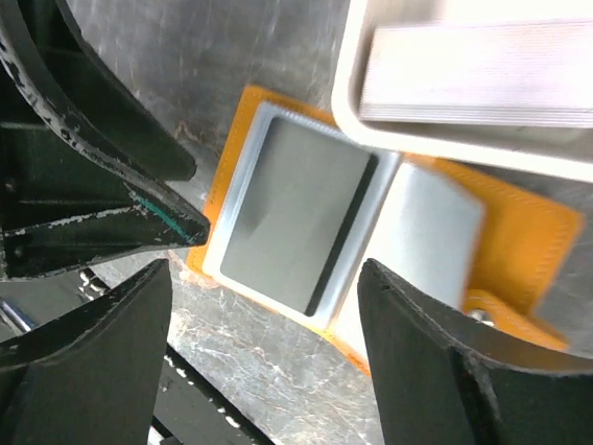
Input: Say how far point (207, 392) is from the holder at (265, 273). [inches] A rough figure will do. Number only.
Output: 3
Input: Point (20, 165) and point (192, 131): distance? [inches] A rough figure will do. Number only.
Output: 4
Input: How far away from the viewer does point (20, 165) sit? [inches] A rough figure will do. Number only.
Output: 6
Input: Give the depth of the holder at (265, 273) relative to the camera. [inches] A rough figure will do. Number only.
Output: 9
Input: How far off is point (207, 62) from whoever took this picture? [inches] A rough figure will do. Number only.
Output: 9
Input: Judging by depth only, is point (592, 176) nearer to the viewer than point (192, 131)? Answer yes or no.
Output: Yes
